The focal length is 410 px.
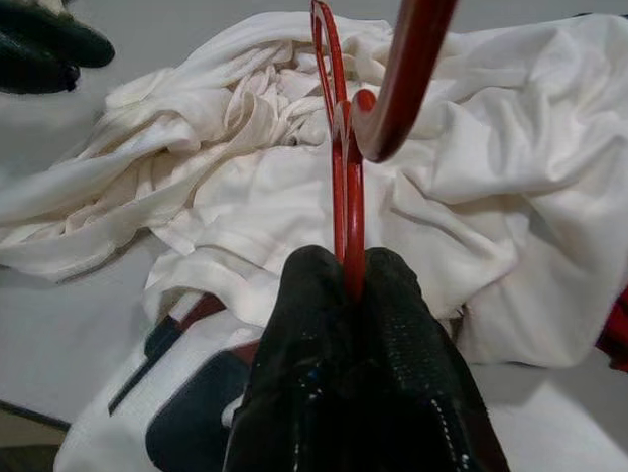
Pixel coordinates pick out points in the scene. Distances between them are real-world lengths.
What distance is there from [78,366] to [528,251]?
20.7cm

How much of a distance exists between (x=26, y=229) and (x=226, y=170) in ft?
0.414

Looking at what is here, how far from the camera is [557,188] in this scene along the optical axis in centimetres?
13.5

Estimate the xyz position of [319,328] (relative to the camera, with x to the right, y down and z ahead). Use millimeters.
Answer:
(1, 15, 63)

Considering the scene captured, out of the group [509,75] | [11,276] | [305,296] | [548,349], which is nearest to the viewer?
[305,296]

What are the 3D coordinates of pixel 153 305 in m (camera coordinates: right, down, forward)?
(-0.076, 0.033, 0.191)

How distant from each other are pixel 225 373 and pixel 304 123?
18.0cm

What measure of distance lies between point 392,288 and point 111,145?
0.719 feet

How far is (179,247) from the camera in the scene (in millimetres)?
227

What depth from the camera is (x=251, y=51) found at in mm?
280

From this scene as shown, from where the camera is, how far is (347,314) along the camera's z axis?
7.0 centimetres

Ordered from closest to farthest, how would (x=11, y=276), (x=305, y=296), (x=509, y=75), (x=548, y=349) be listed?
(x=305, y=296) → (x=548, y=349) → (x=509, y=75) → (x=11, y=276)

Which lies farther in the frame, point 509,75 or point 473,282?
point 509,75

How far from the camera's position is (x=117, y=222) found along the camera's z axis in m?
0.236

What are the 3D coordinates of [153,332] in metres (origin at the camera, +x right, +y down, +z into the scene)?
(-0.070, 0.042, 0.176)

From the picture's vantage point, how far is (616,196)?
13.3 cm

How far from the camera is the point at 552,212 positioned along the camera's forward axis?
0.137m

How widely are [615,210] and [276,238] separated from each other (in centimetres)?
13.0

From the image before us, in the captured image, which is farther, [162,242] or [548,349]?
[162,242]

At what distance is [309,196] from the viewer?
19.7cm

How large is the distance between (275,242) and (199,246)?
0.041 m

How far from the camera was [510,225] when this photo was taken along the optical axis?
14.6cm

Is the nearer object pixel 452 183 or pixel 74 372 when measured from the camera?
pixel 452 183
